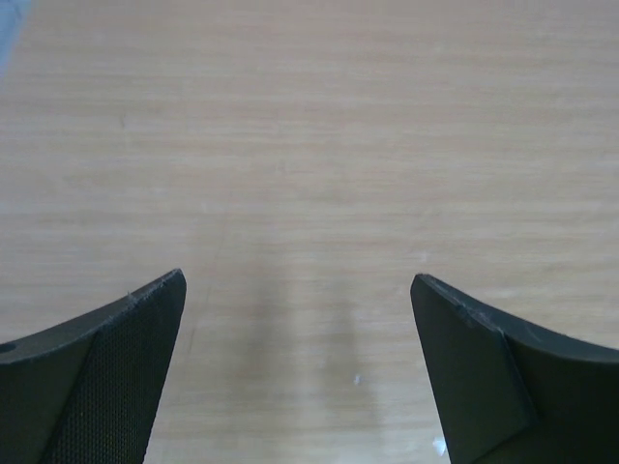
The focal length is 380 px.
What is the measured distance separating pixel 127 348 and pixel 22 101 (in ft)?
0.944

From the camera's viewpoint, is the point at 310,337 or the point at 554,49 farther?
the point at 554,49

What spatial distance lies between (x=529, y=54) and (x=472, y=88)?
7.8 centimetres

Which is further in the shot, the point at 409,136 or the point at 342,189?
the point at 409,136

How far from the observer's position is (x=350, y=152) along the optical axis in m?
0.288

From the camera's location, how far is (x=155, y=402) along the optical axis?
12.0 centimetres

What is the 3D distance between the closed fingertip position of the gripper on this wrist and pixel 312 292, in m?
0.094

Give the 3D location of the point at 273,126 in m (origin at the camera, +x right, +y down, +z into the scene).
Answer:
(-0.029, -0.084, 0.294)

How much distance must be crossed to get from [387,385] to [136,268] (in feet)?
0.559

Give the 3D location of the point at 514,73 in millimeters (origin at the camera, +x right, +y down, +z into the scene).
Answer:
(181, -143, 335)

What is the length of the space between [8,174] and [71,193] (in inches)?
1.90

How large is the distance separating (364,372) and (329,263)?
7.1 cm

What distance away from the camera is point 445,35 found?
0.350 metres

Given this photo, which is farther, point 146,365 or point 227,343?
point 227,343

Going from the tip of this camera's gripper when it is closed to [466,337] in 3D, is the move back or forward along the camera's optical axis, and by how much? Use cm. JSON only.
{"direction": "back", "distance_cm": 4.7}

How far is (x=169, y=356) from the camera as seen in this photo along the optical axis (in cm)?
13.2

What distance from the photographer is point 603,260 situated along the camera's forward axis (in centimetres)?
26.4

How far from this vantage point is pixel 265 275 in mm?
244

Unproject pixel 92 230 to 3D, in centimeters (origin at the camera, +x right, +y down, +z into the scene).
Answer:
(-14.4, -0.2, 25.0)

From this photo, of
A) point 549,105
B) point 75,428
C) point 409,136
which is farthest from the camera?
point 549,105

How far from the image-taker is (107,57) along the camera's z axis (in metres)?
0.313

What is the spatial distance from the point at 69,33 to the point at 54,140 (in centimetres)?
11.4

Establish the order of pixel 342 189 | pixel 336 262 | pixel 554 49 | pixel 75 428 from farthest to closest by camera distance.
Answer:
pixel 554 49 → pixel 342 189 → pixel 336 262 → pixel 75 428

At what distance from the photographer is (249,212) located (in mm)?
262

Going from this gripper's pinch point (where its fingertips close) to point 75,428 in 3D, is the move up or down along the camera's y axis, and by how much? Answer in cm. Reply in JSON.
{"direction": "down", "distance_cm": 2.2}

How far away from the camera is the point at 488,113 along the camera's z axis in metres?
0.313

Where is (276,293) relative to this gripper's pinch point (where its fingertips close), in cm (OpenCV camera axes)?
(-1.8, 1.9, 9.1)
